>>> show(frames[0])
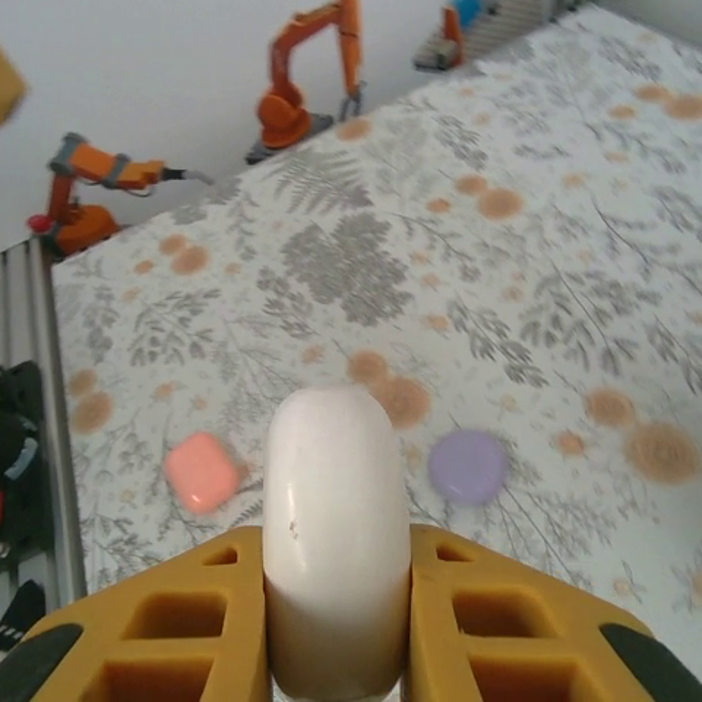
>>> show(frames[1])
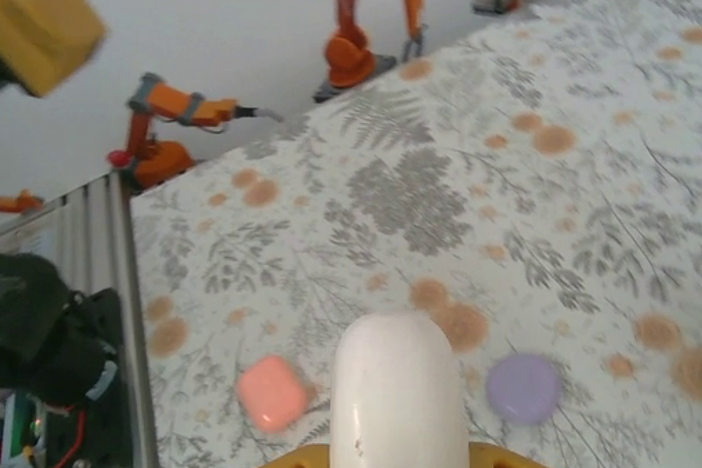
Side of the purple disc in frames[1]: right.
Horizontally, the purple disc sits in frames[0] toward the right.
